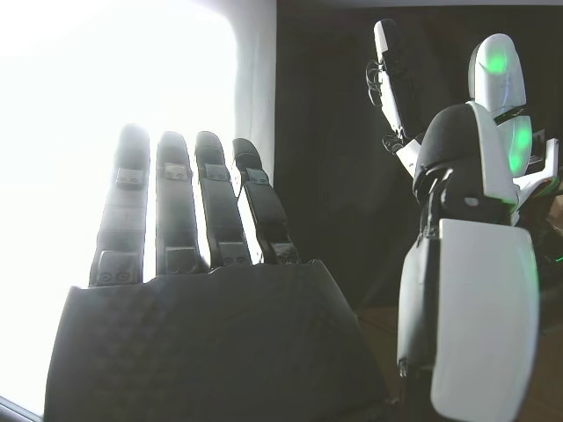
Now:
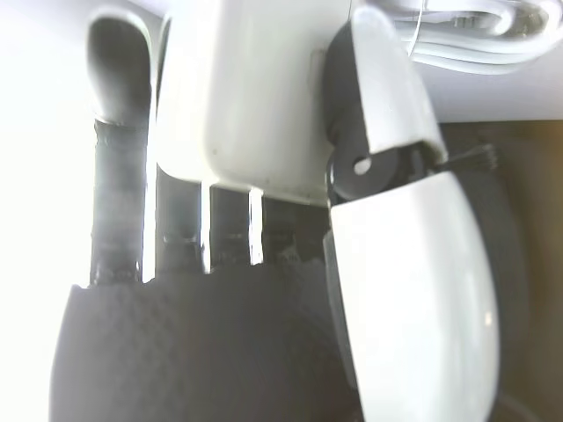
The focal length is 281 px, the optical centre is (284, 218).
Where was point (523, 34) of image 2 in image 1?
out of view
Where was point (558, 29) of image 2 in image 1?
out of view
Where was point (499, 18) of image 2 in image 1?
out of view
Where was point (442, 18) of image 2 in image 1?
out of view
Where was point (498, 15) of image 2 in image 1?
out of view
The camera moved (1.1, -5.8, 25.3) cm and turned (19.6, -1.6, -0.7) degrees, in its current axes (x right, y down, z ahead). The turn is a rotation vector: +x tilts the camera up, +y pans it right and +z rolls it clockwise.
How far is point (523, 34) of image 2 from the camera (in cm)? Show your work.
Match in image 1: out of view, so can't triangulate
Estimated depth: about 17.9 cm
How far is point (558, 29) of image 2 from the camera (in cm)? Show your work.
Match in image 1: out of view, so can't triangulate
Estimated depth: about 16.9 cm
